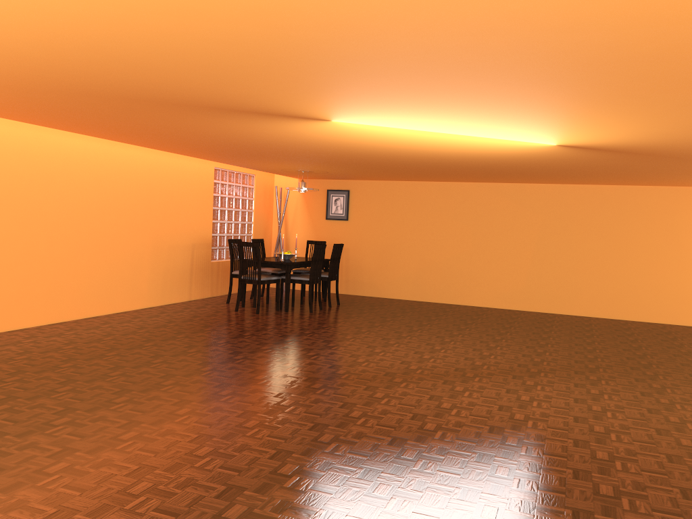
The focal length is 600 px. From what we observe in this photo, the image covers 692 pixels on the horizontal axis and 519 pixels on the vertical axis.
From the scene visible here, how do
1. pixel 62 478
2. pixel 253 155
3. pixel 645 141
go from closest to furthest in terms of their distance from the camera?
pixel 62 478, pixel 645 141, pixel 253 155

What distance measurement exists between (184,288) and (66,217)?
2038 millimetres

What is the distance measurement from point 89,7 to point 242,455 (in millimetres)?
1875

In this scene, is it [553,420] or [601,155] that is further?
[601,155]

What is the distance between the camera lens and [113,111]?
3.95 metres

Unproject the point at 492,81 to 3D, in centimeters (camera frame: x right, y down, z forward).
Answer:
(65, -79, 267)

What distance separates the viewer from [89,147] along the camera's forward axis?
5.83 meters

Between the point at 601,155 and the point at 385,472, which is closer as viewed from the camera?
the point at 385,472

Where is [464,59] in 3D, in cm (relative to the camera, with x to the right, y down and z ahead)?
(47, -78, 235)

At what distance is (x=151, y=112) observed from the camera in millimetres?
3908

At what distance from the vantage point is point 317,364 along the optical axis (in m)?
4.45

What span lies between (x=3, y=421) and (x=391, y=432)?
1923mm

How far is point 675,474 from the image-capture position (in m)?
2.69

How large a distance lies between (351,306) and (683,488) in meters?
5.36

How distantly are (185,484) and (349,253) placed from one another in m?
6.75

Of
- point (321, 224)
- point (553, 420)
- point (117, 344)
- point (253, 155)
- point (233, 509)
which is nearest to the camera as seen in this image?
point (233, 509)

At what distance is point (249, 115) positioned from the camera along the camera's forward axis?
12.6 ft

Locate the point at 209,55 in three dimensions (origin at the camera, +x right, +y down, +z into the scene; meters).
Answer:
(-0.56, -0.84, 2.46)

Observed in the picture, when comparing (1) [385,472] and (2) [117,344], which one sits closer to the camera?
(1) [385,472]

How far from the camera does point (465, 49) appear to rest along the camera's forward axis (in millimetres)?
2222

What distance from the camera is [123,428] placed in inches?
115

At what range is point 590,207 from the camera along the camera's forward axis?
7763mm

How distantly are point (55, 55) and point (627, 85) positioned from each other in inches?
98.0
